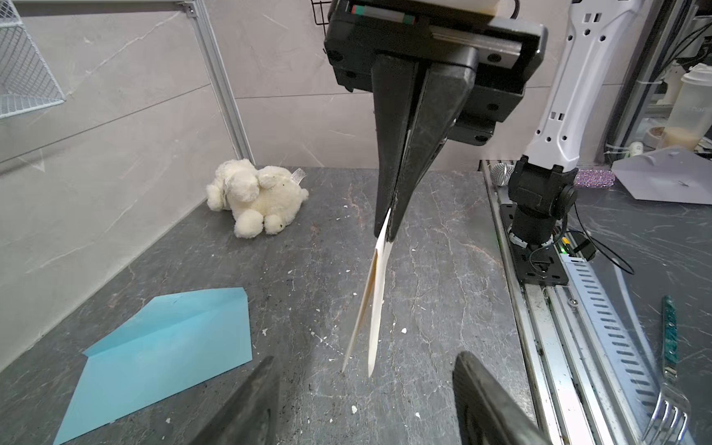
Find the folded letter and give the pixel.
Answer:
(374, 306)

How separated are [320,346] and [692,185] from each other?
79.6 cm

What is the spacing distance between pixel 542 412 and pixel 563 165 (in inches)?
11.30

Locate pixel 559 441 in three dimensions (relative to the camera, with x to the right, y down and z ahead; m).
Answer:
(0.205, 0.206, 0.275)

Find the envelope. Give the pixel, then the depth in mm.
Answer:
[165,358], 402 mm

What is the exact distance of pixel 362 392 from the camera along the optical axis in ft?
1.10

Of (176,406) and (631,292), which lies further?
(631,292)

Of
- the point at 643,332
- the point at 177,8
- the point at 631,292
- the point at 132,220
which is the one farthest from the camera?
the point at 177,8

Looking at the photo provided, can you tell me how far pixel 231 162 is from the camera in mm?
648

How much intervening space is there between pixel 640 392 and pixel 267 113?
3.045 ft

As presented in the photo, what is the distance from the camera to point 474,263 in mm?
465

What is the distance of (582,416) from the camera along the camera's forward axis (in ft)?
0.94

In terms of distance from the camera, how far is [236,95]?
82.9cm

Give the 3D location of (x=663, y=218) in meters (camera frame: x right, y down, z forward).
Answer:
(0.574, -0.007, 0.490)

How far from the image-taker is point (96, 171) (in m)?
0.54

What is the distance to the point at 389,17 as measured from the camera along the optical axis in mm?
120

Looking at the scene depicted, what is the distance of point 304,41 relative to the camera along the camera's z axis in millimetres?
695

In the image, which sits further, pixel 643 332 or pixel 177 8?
pixel 177 8

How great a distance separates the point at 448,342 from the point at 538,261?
0.21 m
